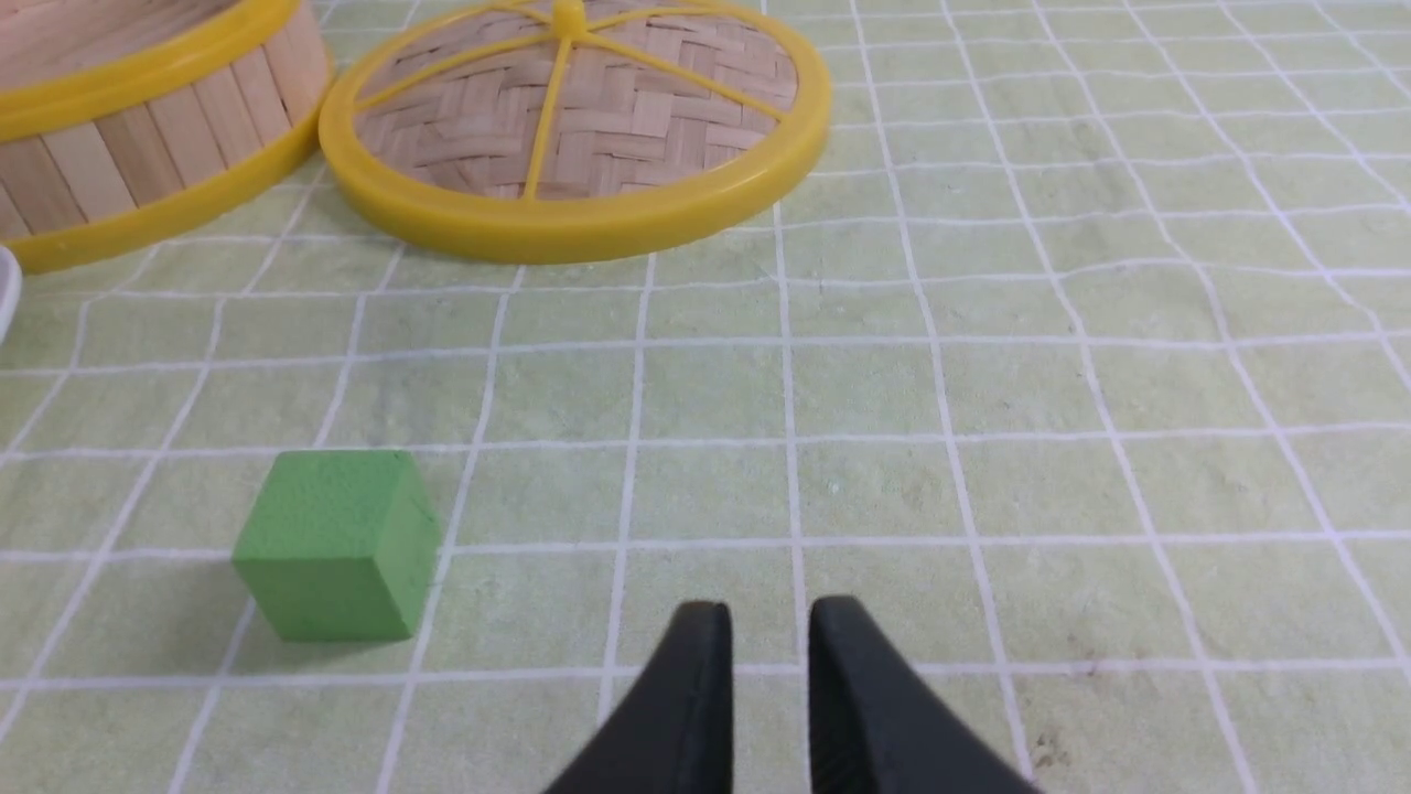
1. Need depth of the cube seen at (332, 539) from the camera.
239 mm
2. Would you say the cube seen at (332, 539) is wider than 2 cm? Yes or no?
yes
